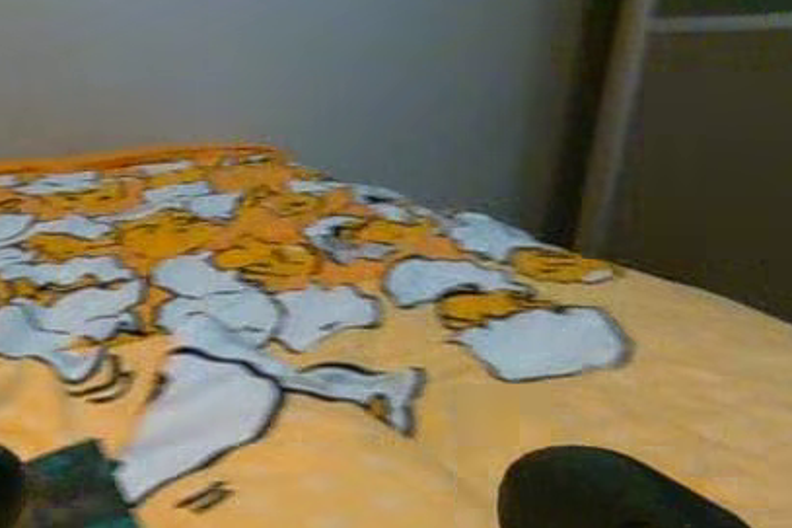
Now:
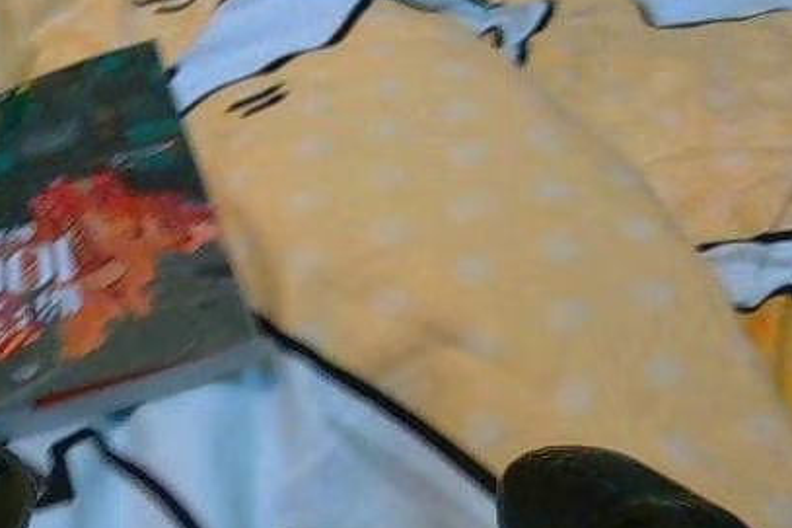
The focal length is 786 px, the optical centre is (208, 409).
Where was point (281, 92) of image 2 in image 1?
[224, 488]
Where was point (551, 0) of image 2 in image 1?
[419, 369]
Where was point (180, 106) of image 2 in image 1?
[128, 501]
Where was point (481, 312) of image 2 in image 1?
out of view
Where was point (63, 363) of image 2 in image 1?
out of view
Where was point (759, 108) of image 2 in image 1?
hidden
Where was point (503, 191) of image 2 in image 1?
out of view
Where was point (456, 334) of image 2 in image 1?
out of view
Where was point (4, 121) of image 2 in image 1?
out of view
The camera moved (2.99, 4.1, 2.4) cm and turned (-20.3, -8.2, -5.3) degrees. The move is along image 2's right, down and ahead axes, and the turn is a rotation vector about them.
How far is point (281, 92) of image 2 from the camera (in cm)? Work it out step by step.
Same point in image 1: (224, 488)
Lens distortion: small
Without the rotation = (224, 488) rotated by (20.3, 8.2, 5.3) degrees = (346, 211)
Shift in y = 211 − 92 = 119 px
Pixels from centre = 211 − 409 = -198 px
Depth = (focal length × move down − pixels from centre × move ahead) ÷ shift = (786 × 4.1 − (-198) × 2.4) ÷ 119 = (3222.6 − (-475.2)) ÷ 119 = 3697.8 ÷ 119 = 31.1 cm
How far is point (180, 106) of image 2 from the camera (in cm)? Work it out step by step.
Same point in image 1: (128, 501)
Lens distortion: small
Without the rotation = (128, 501) rotated by (20.3, 8.2, 5.3) degrees = (246, 216)
Shift in y = 216 − 106 = 110 px
Pixels from centre = 216 − 409 = -193 px
Depth = (focal length × move down − pixels from centre × move ahead) ÷ shift = (786 × 4.1 − (-193) × 2.4) ÷ 110 = (3222.6 − (-463.2)) ÷ 110 = 3685.8 ÷ 110 = 33.5 cm
